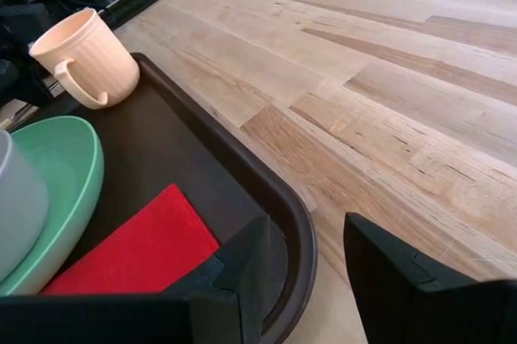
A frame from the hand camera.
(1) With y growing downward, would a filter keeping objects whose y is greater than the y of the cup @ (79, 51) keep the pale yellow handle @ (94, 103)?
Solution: yes
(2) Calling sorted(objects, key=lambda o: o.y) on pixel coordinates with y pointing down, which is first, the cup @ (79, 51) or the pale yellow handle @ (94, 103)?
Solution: the cup
